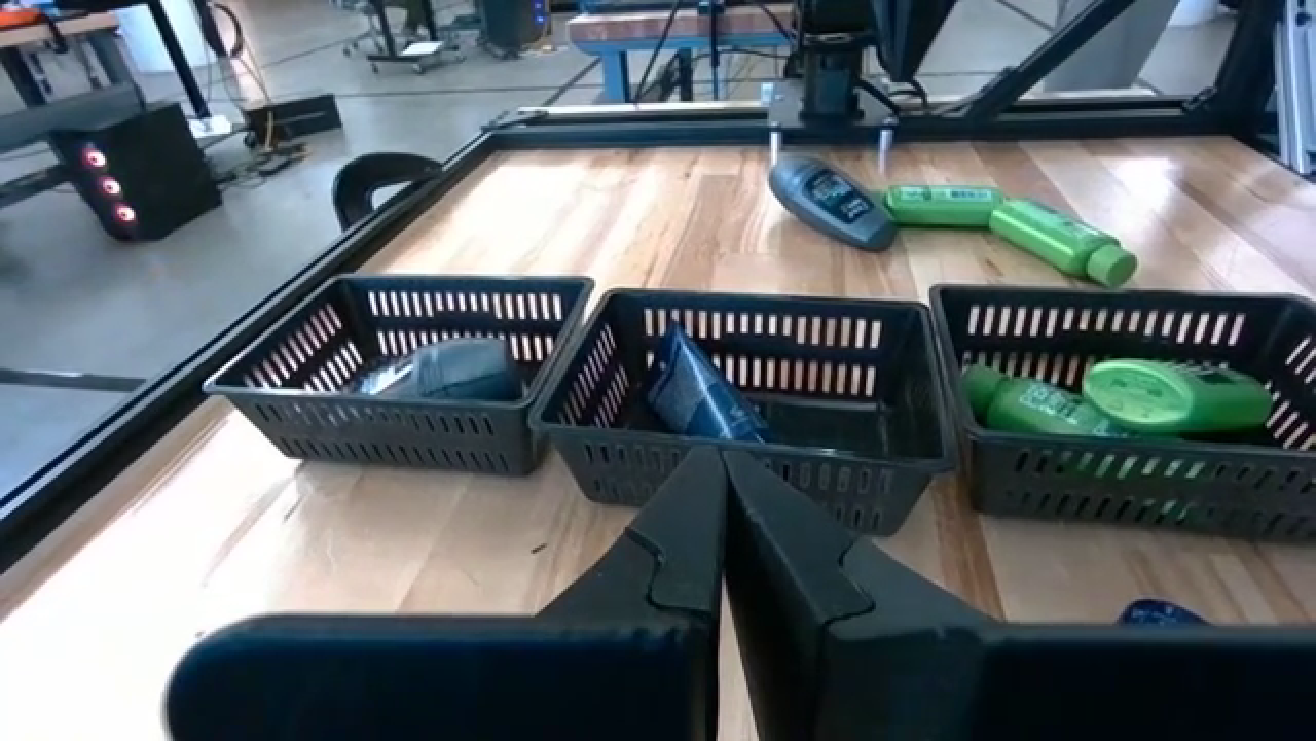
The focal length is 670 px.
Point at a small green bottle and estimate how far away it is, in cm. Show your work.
Location: (920, 204)
Edges: (887, 206), (996, 206)
Size in pixels = 996 - 887 = 109 px
True size ≈ 7.5 cm
Distance from the camera = focal length * true size / size in pixels = 670 * 7.5 / 109 = 46.1 cm
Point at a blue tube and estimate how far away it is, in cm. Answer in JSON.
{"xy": [696, 402], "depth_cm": 30.5}
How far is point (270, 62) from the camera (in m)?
5.612
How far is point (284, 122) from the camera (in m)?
4.665
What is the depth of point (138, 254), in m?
3.172
